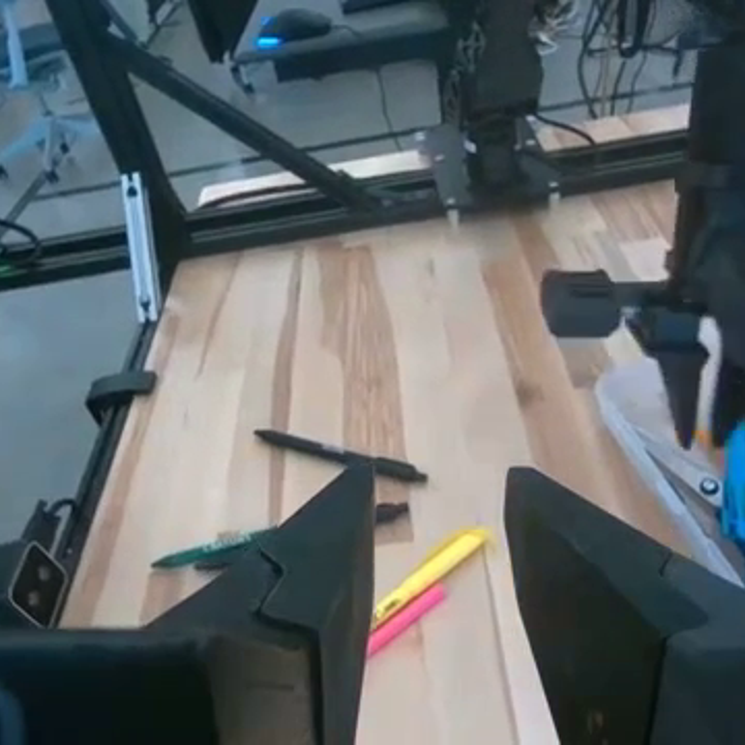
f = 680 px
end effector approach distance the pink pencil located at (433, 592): 23.1 centimetres
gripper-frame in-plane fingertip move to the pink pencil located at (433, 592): 2.2 centimetres to the right / 20.4 centimetres down
